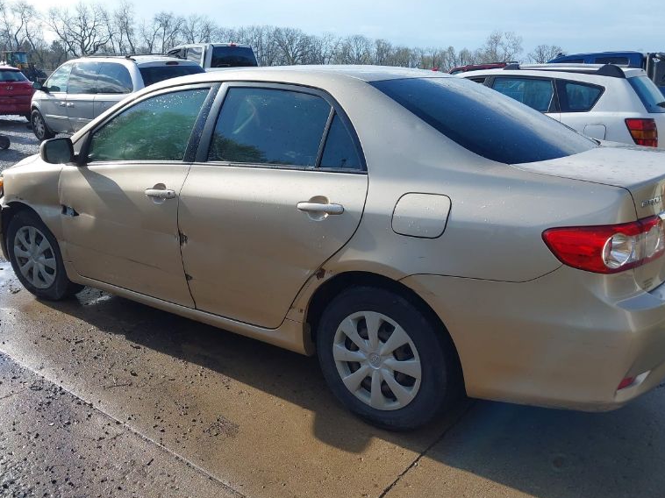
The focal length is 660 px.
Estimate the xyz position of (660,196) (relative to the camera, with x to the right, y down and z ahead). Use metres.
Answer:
(1.35, -0.21, 2.69)

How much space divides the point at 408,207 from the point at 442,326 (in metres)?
0.54

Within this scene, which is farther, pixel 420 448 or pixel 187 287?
pixel 187 287

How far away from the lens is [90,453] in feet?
9.90

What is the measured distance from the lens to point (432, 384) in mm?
2883

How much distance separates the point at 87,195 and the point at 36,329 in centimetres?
101

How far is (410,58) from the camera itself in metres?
49.6

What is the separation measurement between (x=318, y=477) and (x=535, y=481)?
3.01ft

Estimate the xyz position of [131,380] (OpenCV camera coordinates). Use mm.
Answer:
(-1127, 739, 3693)

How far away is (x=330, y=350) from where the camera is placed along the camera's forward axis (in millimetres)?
3195

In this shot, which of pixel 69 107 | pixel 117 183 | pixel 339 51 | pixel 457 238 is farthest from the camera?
pixel 339 51

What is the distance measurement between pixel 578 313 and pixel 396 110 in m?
1.25

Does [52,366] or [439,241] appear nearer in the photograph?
[439,241]

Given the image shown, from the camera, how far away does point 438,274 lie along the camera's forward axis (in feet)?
8.88

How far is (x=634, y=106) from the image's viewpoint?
716 cm

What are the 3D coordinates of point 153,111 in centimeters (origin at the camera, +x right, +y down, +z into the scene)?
(-110, -84, 405)

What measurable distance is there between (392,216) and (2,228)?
11.2 ft

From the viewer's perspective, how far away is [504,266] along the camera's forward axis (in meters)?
2.57

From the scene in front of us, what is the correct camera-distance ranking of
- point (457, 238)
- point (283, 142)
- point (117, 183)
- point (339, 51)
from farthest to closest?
point (339, 51) > point (117, 183) > point (283, 142) > point (457, 238)

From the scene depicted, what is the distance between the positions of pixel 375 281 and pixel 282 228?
1.77 ft

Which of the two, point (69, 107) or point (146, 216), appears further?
point (69, 107)

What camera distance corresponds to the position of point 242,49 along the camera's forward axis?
15955 mm

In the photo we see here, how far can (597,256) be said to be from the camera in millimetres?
2432
